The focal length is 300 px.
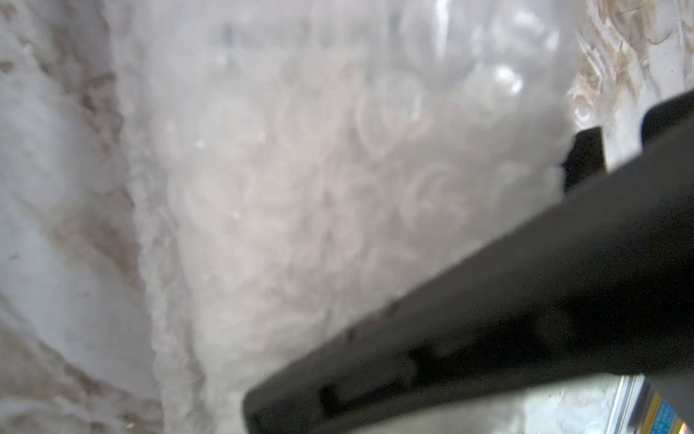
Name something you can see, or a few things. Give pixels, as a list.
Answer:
- wrap (327, 169)

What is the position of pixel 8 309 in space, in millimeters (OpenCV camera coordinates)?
(-86, 22, 77)

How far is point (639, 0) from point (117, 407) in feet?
0.880

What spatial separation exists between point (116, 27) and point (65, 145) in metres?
0.030

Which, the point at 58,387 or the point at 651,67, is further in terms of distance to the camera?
the point at 651,67

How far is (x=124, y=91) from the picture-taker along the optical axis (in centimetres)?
8.1

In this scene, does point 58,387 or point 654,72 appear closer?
point 58,387

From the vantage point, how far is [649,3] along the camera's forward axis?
0.153 meters

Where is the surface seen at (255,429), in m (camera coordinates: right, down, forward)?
(-0.018, 0.041, 0.059)

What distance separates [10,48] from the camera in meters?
0.073

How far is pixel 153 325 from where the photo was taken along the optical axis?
89 millimetres

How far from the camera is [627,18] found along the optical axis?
14.8 centimetres

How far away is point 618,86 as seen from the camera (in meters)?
0.153

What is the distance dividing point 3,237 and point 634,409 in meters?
0.360

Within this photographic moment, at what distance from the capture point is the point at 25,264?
0.078m

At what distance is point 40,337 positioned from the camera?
0.080m

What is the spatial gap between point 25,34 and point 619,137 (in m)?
0.236
